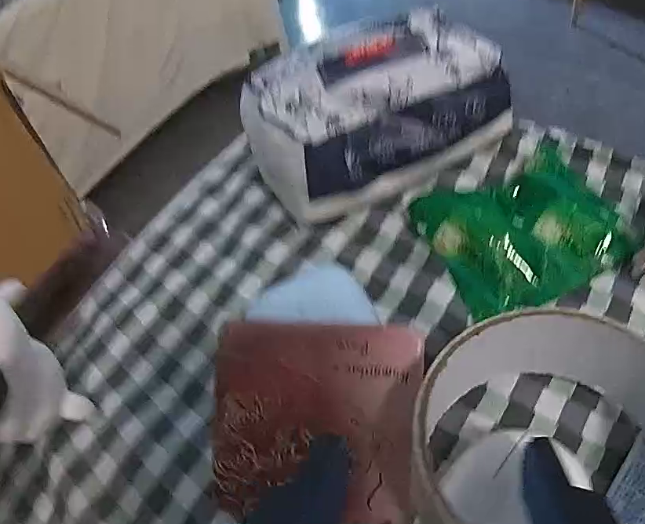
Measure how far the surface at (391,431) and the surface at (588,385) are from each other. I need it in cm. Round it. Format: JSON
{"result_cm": 7}

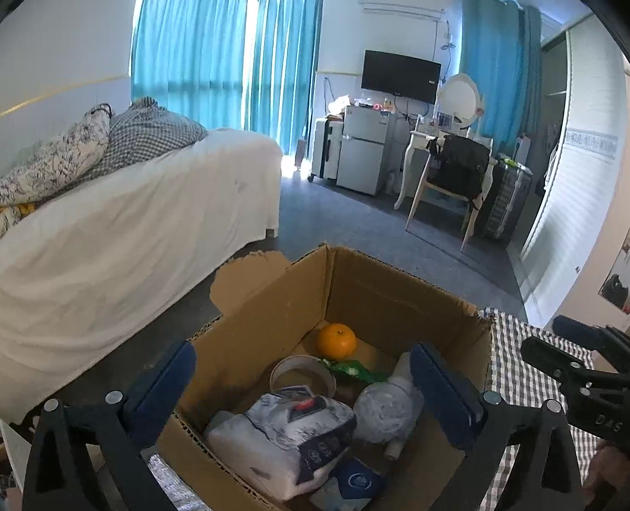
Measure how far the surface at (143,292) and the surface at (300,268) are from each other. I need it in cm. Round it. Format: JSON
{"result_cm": 73}

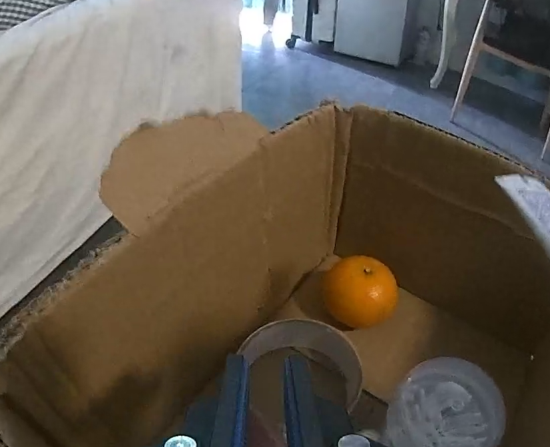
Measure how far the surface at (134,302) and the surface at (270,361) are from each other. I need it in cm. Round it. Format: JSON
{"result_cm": 13}

